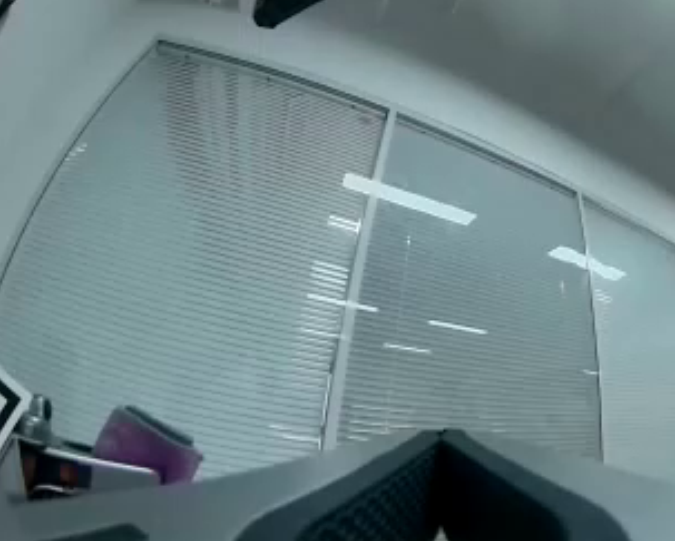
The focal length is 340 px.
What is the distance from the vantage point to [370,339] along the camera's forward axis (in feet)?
3.424

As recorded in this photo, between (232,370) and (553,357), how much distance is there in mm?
1142

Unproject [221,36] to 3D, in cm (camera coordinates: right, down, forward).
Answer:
(-59.2, -104.7, 141.7)

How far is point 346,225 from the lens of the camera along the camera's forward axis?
1173mm

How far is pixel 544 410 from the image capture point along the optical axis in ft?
3.355

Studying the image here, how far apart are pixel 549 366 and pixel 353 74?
1.544 metres

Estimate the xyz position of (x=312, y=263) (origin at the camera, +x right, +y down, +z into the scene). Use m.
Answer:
(-0.078, -0.021, 1.105)

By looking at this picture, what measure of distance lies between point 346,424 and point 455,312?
52.1cm

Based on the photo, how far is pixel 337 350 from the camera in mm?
1016

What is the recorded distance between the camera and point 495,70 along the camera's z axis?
174.7cm

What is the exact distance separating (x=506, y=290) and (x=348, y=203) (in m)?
0.692

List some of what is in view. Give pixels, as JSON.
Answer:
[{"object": "cloth", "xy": [145, 444]}]

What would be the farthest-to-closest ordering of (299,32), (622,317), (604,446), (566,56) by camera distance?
1. (566,56)
2. (299,32)
3. (622,317)
4. (604,446)

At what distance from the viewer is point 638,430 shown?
1.023m

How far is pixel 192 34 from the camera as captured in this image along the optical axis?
4.589 feet

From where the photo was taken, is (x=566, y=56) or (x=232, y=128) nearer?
(x=232, y=128)

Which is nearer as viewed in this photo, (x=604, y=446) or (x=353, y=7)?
(x=604, y=446)

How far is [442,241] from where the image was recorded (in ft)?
3.993
